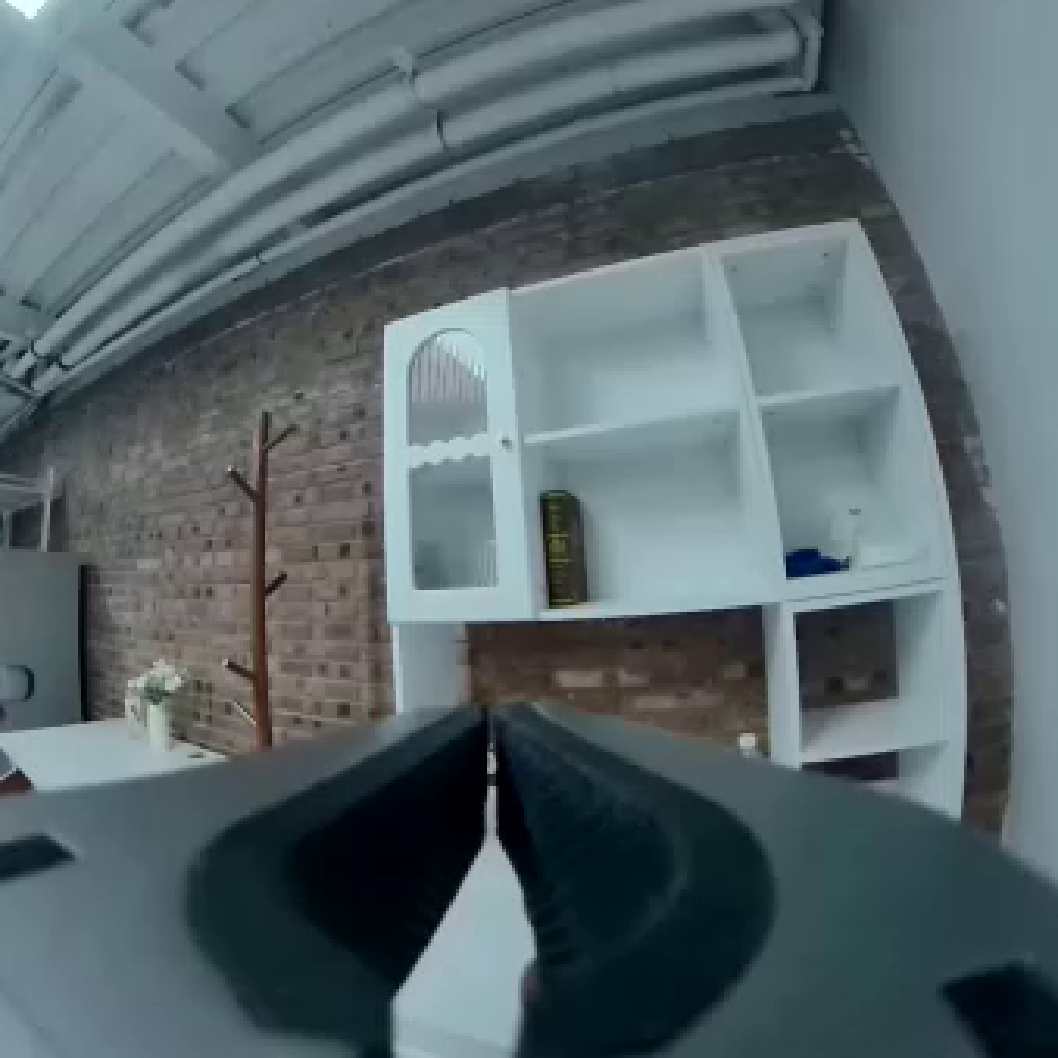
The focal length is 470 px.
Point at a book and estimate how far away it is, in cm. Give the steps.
Pixel: (557, 547)
Opposite edges: (561, 490), (567, 605)
Apparent size = √((567 - 561)² + (605 - 490)²) = 115 px
True size ≈ 22.2 cm
Depth = focal length × true size / apparent size = 470 × 22.2 / 115 = 90.7 cm
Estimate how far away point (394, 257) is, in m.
1.511
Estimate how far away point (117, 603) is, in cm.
183.1
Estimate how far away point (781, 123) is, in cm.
107.4
